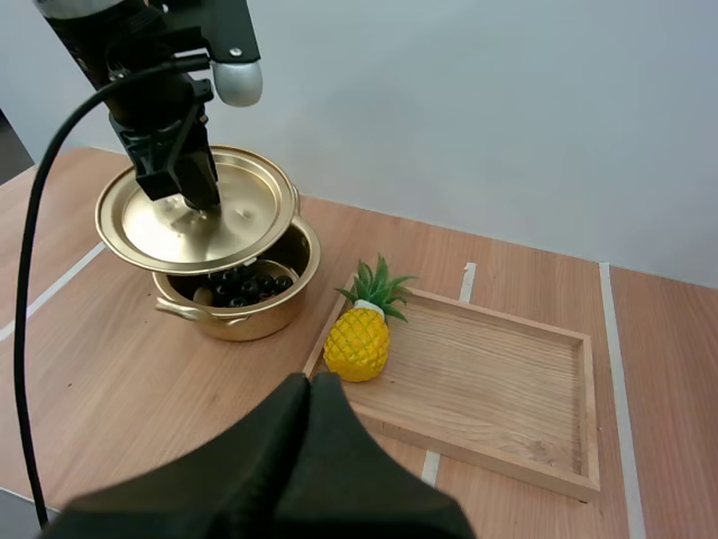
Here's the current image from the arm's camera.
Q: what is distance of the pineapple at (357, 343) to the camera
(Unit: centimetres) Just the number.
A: 37.5
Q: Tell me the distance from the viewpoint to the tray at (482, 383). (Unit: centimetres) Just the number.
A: 41.5
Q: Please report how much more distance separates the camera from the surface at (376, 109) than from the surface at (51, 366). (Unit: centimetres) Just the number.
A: 8.9
